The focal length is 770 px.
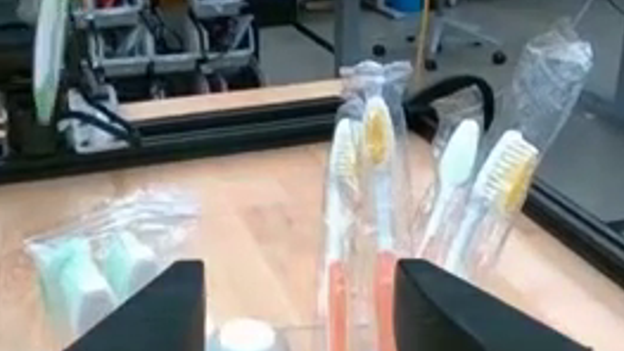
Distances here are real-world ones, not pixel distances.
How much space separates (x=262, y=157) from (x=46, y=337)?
0.999ft

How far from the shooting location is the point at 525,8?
446.0cm

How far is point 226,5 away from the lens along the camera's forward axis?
238.3 cm

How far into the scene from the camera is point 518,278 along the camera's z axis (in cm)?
53.0

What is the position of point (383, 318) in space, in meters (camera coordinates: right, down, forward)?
(0.029, 0.060, 0.331)

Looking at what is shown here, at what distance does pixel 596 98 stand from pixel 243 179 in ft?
9.794

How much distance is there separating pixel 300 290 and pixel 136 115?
0.371 metres

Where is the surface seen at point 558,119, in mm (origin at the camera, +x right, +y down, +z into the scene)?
(93, -21, 305)

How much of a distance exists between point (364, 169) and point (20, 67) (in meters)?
0.401

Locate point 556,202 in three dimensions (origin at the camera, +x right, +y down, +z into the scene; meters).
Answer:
(0.181, 0.020, 0.604)

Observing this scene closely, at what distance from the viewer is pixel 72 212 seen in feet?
2.007

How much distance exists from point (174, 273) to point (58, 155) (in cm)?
61.3

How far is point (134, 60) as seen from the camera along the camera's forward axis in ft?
7.632

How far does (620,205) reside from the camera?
2.560 metres

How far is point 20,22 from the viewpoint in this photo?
60.6cm

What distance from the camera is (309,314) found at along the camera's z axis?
48.7cm

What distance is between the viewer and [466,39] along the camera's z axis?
12.561 feet
